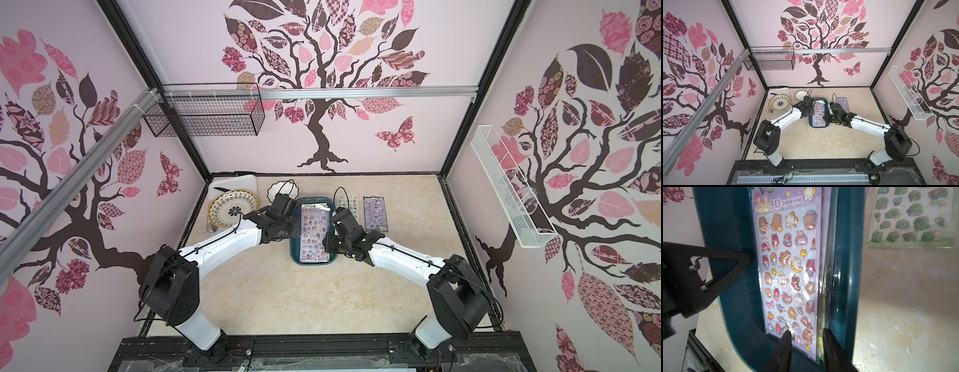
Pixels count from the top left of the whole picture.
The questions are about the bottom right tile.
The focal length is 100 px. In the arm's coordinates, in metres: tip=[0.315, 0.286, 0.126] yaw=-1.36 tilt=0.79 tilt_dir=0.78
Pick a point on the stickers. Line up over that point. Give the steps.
Stickers: pixel (787, 266)
Where the gripper would land: (822, 327)
Offset right in the image ~ -0.037 m
Offset up in the image ~ 0.069 m
Image right, in the arm's axes = (cos(yaw), sin(yaw)) = (cos(-1.36), sin(-1.36)) = (0.209, -0.978)
Image up, in the arm's axes = (-sin(yaw), cos(yaw)) = (0.978, 0.209)
Move = offset right * image right + offset up * image up = -0.037 * (0.209, -0.978) + 0.069 * (0.978, 0.209) = (0.060, 0.051) m
New position = tip + move = (0.315, 0.286) + (0.060, 0.051) = (0.375, 0.337) m
Distance to move = sqrt(0.060**2 + 0.051**2) = 0.079 m
Already lined up (within 0.02 m)? 0.079 >= 0.02, so no
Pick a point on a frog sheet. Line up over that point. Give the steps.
Frog sheet: pixel (912, 219)
Where the gripper would land: (822, 327)
Offset right in the image ~ 0.119 m
Offset up in the image ~ 0.141 m
Image right, in the arm's axes = (cos(yaw), sin(yaw)) = (cos(-1.36), sin(-1.36)) = (0.209, -0.978)
Image up, in the arm's axes = (-sin(yaw), cos(yaw)) = (0.978, 0.209)
Move = offset right * image right + offset up * image up = 0.119 * (0.209, -0.978) + 0.141 * (0.978, 0.209) = (0.163, -0.087) m
New position = tip + move = (0.315, 0.286) + (0.163, -0.087) = (0.478, 0.199) m
Distance to move = sqrt(0.163**2 + (-0.087)**2) = 0.185 m
Already lined up (within 0.02 m)? 0.185 >= 0.02, so no
